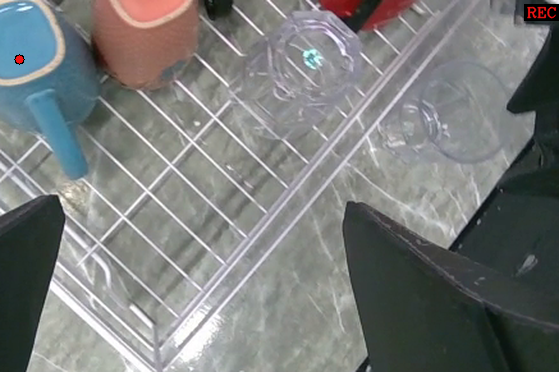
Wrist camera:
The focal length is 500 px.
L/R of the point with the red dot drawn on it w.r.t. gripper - Left
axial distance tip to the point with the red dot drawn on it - 135 millimetres
